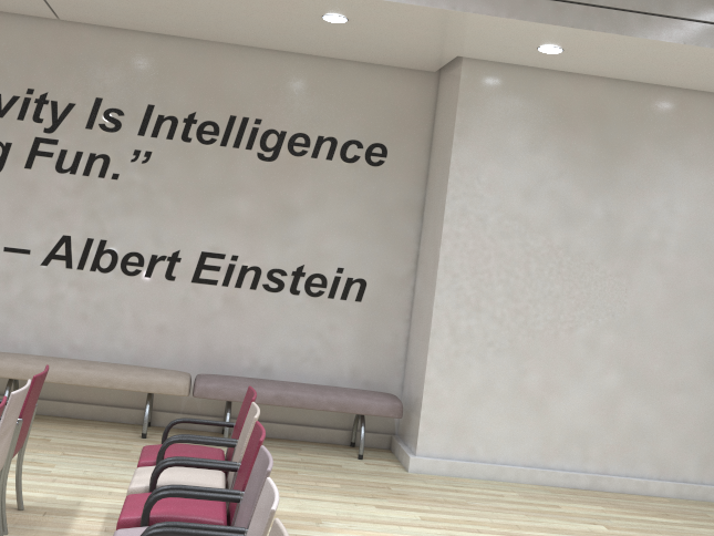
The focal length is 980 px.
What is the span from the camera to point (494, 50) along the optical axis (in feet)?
25.6

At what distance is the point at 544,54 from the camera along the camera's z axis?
7768 millimetres

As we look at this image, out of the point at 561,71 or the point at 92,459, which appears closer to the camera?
the point at 92,459

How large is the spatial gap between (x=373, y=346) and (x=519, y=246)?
169cm

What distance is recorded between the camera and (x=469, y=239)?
8.33 metres

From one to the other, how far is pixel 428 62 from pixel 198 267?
276 centimetres

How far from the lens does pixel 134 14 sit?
7.98 metres

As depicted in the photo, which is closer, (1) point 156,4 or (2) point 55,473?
(2) point 55,473

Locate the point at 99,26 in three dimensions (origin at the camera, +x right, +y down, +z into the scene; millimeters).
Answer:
(-2314, -2169, 8639)

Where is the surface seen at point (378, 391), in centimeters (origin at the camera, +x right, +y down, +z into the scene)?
(19, 114, 915)

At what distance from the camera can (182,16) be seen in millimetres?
7819

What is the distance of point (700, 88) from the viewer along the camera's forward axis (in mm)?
8402

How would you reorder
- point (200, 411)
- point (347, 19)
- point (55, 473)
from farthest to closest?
1. point (200, 411)
2. point (347, 19)
3. point (55, 473)

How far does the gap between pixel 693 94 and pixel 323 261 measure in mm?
3557

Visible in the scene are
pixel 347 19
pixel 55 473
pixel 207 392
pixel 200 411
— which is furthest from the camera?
pixel 200 411

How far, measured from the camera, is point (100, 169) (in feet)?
28.5

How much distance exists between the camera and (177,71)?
345 inches

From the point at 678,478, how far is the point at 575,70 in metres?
3.62

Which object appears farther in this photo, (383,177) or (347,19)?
(383,177)

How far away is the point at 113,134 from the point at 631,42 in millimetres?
4492

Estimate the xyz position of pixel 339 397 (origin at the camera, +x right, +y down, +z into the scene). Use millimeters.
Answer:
(-155, 1110, 8529)

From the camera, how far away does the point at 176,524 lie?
392 cm

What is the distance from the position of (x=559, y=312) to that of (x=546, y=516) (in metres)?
1.83
